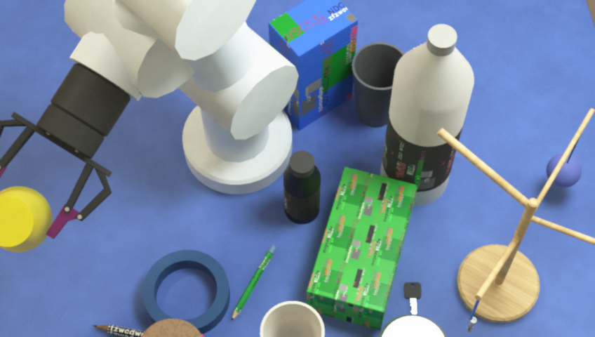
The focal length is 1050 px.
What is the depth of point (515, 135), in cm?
139.2
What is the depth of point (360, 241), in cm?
125.1
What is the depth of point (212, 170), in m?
1.329
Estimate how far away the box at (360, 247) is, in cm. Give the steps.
Real size: about 18.2 cm
Endpoints: (341, 320), (379, 175)
Size in pixels = sqrt((379 - 341)^2 + (320 - 175)^2) = 150 px
Depth = focal length * real size / size in pixels = 1050 * 18.2 / 150 = 127.4 cm
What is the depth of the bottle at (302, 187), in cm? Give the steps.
Real size: about 4.4 cm
Endpoints: (283, 187), (320, 187)
Size in pixels = 320 - 283 = 37 px
Depth = focal length * real size / size in pixels = 1050 * 4.4 / 37 = 124.9 cm
